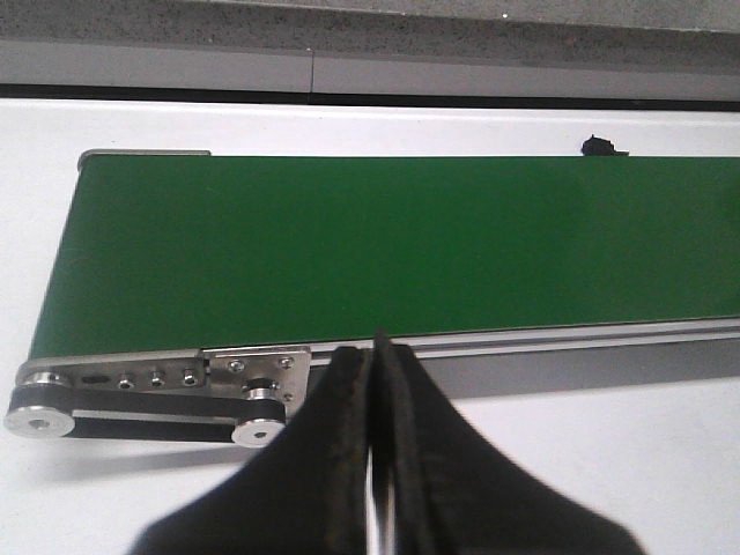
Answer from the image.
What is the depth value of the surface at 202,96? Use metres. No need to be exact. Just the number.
0.53
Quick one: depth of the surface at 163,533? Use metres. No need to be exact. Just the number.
0.06
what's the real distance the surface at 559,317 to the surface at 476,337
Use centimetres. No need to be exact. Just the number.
5
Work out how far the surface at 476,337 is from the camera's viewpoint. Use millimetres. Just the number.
305
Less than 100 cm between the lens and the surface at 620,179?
Yes
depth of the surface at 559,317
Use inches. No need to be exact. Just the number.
12
